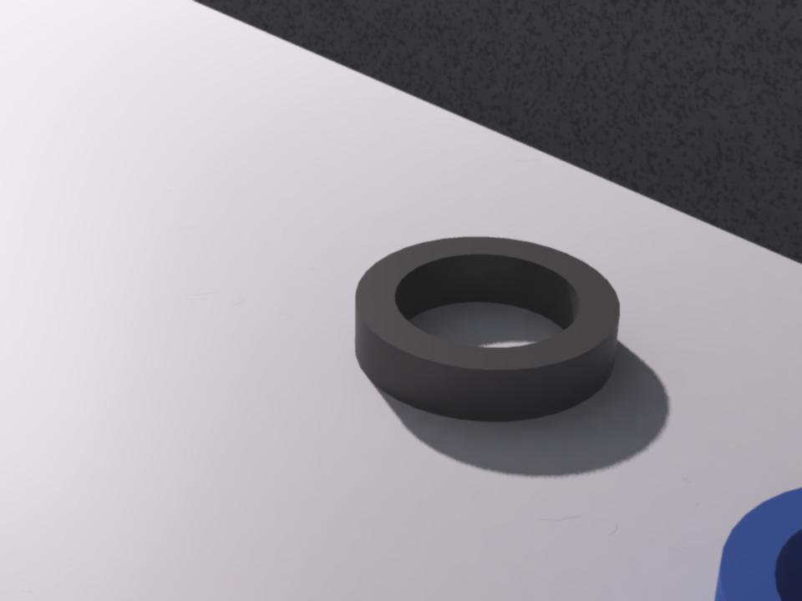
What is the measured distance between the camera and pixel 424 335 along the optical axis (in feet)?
2.02

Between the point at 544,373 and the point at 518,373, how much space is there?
0.035 ft

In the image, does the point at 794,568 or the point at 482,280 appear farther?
the point at 482,280

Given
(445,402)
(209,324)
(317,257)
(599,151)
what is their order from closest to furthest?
(445,402), (209,324), (317,257), (599,151)

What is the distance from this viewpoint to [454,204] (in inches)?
30.24

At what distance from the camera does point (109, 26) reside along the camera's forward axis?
38.16 inches

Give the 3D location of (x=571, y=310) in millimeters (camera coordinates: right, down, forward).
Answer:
(72, 4, 657)

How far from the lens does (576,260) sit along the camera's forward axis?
0.67 meters

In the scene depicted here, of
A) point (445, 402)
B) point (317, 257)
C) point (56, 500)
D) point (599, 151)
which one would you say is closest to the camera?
point (56, 500)

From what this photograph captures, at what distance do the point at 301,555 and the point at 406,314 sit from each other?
0.16 meters

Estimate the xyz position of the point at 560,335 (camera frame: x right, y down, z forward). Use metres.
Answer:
(0.063, 0.014, 0.618)

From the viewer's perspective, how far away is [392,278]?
655 mm

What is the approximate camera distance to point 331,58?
1334 mm

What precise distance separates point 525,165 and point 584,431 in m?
0.24

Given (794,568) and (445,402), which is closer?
(794,568)

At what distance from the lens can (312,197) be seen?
2.532 feet

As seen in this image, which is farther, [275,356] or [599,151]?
[599,151]

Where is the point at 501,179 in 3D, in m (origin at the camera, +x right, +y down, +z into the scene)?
(0.051, -0.061, 0.794)

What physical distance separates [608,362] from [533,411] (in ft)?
0.14

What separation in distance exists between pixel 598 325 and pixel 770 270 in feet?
0.43

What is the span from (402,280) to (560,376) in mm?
88

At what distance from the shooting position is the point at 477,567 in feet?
1.75

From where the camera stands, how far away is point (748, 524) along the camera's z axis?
0.48 meters
